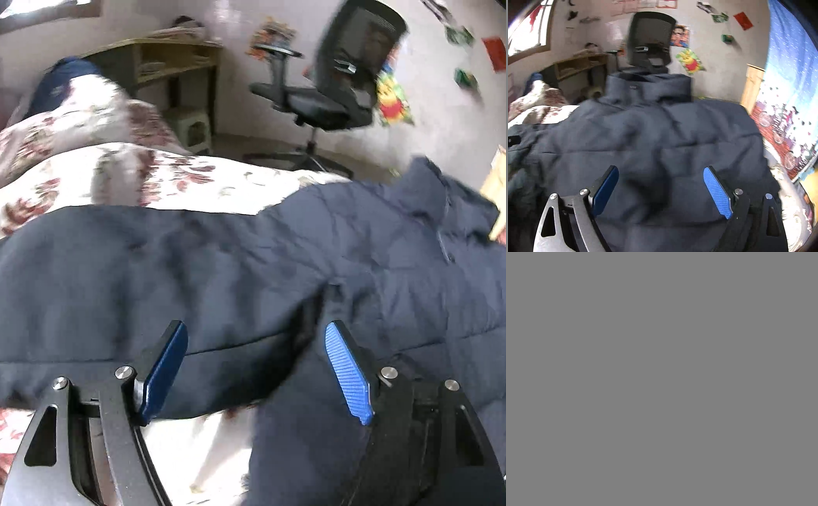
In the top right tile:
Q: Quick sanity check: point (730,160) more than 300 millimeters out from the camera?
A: no
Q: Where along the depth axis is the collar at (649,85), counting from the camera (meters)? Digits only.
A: 0.287
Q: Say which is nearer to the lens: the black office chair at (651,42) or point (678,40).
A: black office chair at (651,42)
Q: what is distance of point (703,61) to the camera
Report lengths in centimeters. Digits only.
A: 144.4
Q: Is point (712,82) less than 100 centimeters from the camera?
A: no
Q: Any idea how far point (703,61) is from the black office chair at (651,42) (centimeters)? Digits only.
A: 106.6
